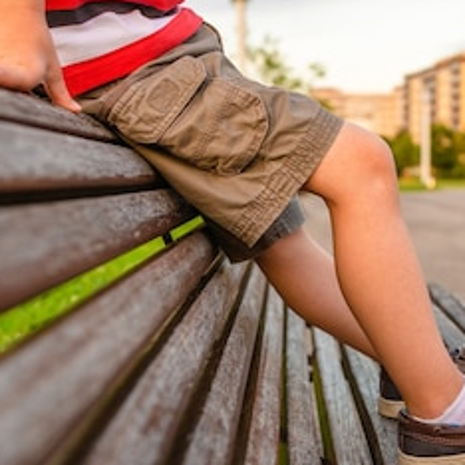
distance from camera to the khaki cargo shorts: 82 centimeters.
